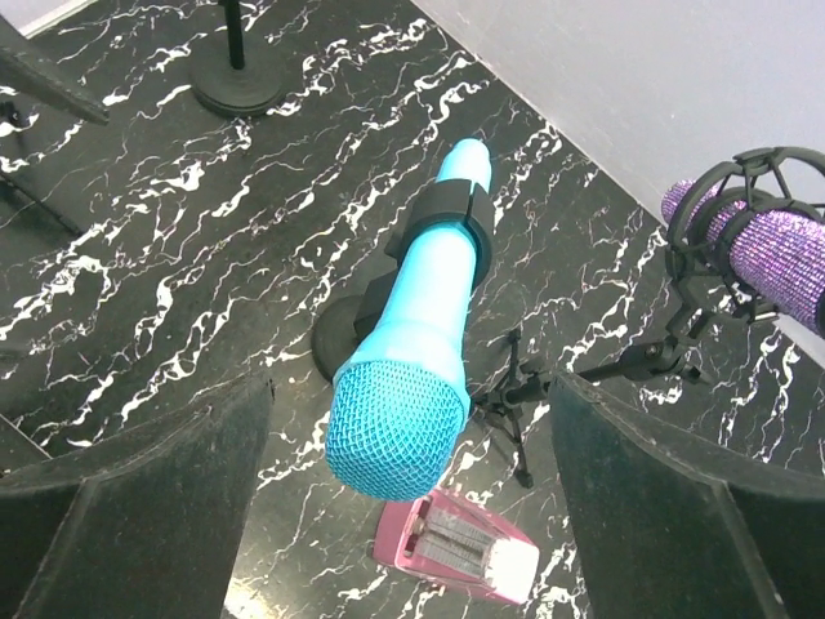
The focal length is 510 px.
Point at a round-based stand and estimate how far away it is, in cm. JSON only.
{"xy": [333, 329], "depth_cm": 54.6}
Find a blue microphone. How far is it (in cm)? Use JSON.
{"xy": [400, 412], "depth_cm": 15.6}
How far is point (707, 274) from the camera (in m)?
0.279
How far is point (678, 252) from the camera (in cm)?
27.9
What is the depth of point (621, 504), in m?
0.097
